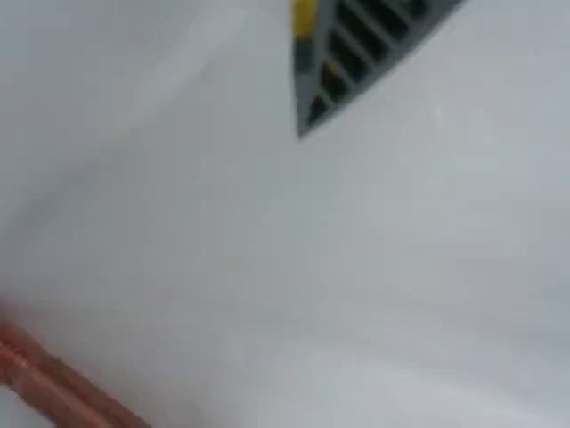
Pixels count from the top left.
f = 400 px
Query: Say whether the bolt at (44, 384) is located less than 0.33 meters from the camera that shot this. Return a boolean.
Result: True
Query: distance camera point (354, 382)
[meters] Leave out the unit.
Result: 0.170
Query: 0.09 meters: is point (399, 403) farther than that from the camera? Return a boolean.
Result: True
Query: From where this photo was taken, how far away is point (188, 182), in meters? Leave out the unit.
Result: 0.169
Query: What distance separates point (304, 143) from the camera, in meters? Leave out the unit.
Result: 0.174
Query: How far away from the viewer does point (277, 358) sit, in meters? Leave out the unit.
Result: 0.168
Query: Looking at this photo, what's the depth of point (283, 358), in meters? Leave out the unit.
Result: 0.168
